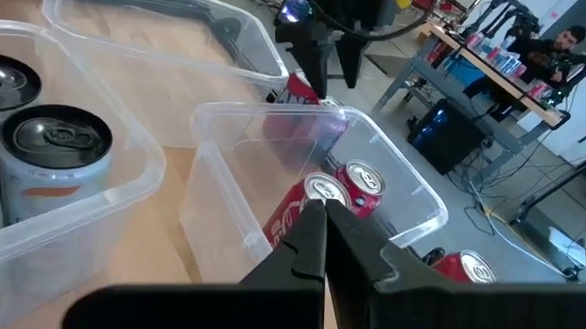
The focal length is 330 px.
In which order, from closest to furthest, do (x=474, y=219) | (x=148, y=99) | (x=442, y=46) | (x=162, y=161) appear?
1. (x=162, y=161)
2. (x=148, y=99)
3. (x=474, y=219)
4. (x=442, y=46)

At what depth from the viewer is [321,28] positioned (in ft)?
1.225

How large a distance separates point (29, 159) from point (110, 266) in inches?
6.53

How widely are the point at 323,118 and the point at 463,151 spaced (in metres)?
2.589

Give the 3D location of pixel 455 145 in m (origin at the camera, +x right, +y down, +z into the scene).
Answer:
(1.341, -0.157, 2.655)

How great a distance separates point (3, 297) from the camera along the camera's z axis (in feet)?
0.711

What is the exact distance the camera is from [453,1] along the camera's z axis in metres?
4.394

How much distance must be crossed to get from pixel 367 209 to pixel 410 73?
10.060 ft

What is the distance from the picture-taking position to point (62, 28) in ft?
0.900

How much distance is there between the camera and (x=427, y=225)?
0.332 m

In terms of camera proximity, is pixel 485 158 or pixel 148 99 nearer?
pixel 148 99

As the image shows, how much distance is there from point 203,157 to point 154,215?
13.3 cm

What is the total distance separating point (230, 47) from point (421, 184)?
51.7cm

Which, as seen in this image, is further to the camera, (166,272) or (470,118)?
(470,118)

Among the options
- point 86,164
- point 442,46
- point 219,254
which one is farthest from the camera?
point 442,46

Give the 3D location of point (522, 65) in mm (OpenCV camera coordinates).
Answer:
(1862, -803, 2579)

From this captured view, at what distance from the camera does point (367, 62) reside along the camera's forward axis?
3910 millimetres

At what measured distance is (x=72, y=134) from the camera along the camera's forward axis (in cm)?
19.9

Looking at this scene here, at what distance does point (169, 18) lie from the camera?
696 mm

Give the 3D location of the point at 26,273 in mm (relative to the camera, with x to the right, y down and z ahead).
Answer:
(-175, 72, 215)

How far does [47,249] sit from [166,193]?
184 millimetres

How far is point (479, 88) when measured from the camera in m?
2.835

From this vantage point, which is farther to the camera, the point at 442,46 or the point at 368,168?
the point at 442,46
